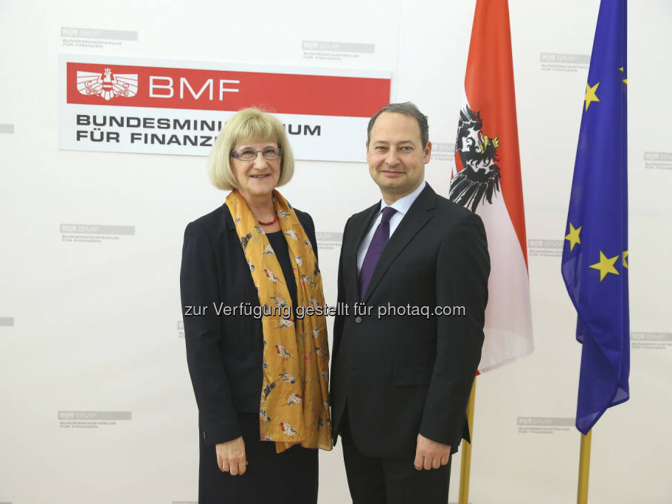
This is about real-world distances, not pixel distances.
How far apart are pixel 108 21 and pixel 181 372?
6.34ft

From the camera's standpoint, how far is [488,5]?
2215 mm

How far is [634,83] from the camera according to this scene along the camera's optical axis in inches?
109

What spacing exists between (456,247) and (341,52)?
5.27ft

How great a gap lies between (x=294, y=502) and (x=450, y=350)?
0.81m

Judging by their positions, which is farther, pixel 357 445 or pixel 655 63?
pixel 655 63

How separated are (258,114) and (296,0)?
4.10 feet

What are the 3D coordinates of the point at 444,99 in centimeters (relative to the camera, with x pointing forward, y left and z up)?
(272, -59, 83)

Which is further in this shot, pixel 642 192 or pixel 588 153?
pixel 642 192

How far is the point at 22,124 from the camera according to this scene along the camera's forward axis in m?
2.67

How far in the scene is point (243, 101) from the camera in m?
2.67

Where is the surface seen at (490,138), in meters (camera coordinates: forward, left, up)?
(2.18, -0.67, 0.49)

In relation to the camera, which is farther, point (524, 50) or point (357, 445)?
point (524, 50)

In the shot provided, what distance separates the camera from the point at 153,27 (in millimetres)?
2629

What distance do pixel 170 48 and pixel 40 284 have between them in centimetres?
147

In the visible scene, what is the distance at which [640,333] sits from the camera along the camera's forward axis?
2868 mm

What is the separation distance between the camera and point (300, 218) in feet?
6.39

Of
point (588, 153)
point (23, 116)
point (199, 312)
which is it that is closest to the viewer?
point (199, 312)

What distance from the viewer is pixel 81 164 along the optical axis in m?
2.69

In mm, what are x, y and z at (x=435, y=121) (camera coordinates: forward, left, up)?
(2731, -544, 714)

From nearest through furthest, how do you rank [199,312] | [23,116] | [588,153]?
[199,312] → [588,153] → [23,116]

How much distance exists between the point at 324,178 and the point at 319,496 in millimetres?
1831

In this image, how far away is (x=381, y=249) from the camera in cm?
168
